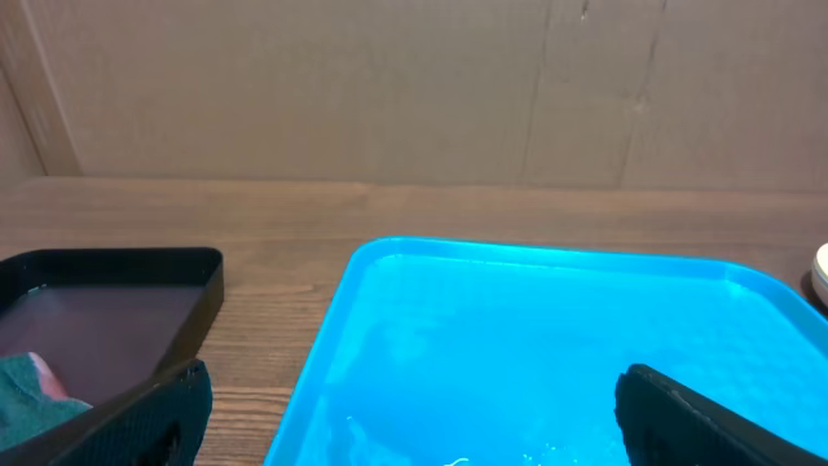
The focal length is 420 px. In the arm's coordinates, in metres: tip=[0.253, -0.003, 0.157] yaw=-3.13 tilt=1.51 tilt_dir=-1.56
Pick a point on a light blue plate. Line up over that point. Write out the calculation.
Light blue plate: pixel (481, 338)
Where the gripper would land: below the image
Gap right in the image ≈ 0.058 m
Gap up in the image ≈ 0.189 m
Image right, in the arm's axes = (cos(yaw), sin(yaw)) = (cos(-3.13), sin(-3.13)) = (-1.000, -0.012)
Image up, in the arm's axes = (-sin(yaw), cos(yaw)) = (0.012, -1.000)
Move = gap right · image right + gap up · image up = 0.058 · (-1.000, -0.012) + 0.189 · (0.012, -1.000) = (-0.056, -0.190) m
Target = tip + move = (0.253, -0.003) + (-0.056, -0.190) = (0.197, -0.193) m
Distance to move = √((-0.056)² + (-0.190)²) = 0.198 m
Already lined up (within 0.02 m)? 0.198 ≥ 0.02, so no
